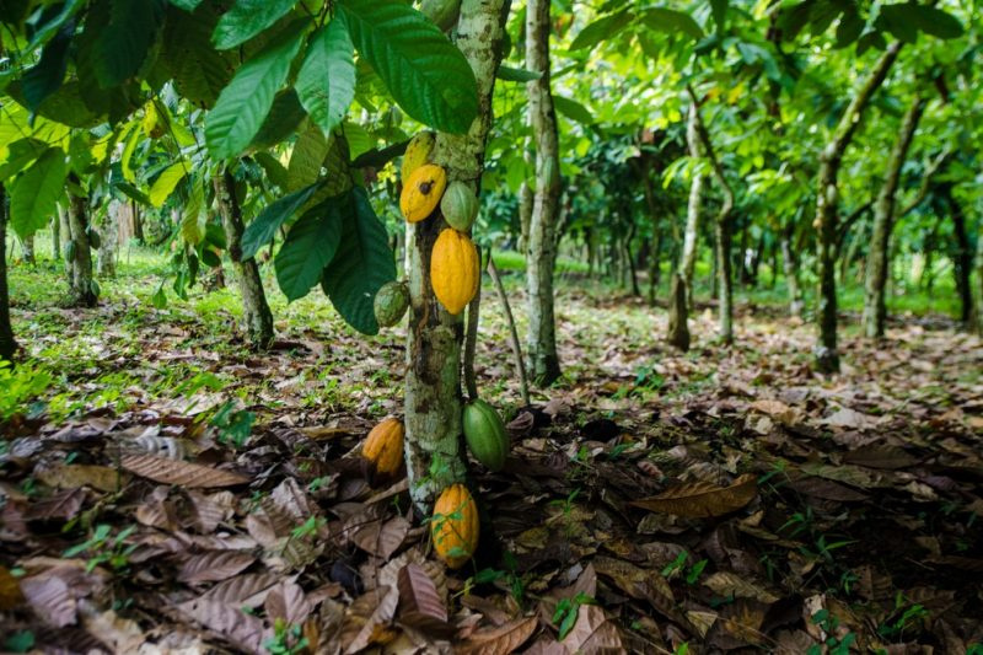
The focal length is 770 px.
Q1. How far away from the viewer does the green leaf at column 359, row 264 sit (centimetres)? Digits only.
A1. 150

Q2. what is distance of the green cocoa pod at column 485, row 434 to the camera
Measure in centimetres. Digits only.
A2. 151

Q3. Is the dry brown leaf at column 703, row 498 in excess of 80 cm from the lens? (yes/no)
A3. Yes.

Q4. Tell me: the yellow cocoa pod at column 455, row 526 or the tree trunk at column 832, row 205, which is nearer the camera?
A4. yellow cocoa pod

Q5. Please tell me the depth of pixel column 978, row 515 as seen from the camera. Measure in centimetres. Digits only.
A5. 197

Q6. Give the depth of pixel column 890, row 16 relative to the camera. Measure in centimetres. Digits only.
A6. 213

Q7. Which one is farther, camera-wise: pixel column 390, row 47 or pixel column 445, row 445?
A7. pixel column 445, row 445

